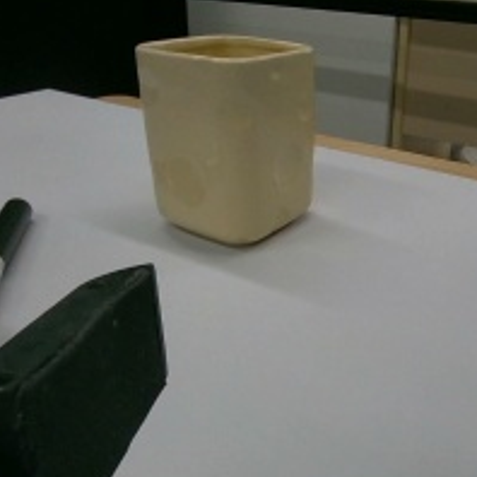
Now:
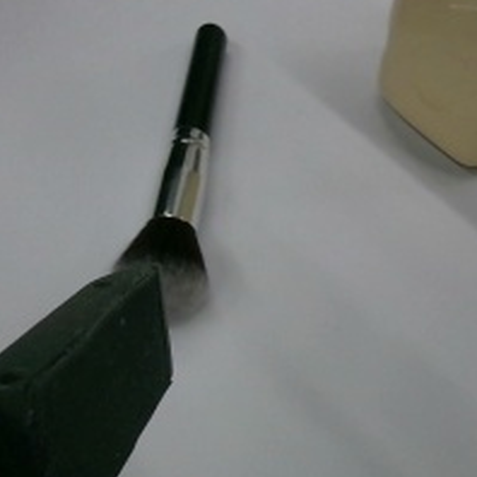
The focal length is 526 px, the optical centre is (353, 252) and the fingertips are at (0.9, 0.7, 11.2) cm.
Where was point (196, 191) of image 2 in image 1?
out of view
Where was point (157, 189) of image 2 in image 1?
out of view
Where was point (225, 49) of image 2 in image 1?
[30, 214]
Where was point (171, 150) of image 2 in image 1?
out of view
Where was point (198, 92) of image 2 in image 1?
out of view
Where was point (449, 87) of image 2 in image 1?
[196, 182]
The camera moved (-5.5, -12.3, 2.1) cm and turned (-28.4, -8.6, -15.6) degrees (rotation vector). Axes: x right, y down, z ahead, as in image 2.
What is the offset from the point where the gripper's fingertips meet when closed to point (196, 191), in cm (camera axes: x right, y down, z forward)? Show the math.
Match in image 1: out of view, so can't triangulate
Depth by eye ≈ 21.5 cm
Right of the camera = (x - centre x) * depth / focal length = (196 - 353) * 21.5 / 526 = -6.4 cm
Down from the camera = (y - centre y) * depth / focal length = (191 - 252) * 21.5 / 526 = -2.5 cm
From the fingertips = (right, down, depth) - fingertips = (-6.4, -2.5, 21.5) - (0.9, 0.7, 11.2) = (-7.3, -3.2, 10.3) cm
Is that point where the fingertips would close? no
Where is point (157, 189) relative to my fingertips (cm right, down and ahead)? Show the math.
Match in image 1: out of view, so can't triangulate
Depth by eye ≈ 22.9 cm
Right of the camera = (x - centre x) * depth / focal length = (157 - 353) * 22.9 / 526 = -8.5 cm
Down from the camera = (y - centre y) * depth / focal length = (189 - 252) * 22.9 / 526 = -2.7 cm
From the fingertips = (right, down, depth) - fingertips = (-8.5, -2.7, 22.9) - (0.9, 0.7, 11.2) = (-9.4, -3.4, 11.7) cm
Is that point where the fingertips would close? no
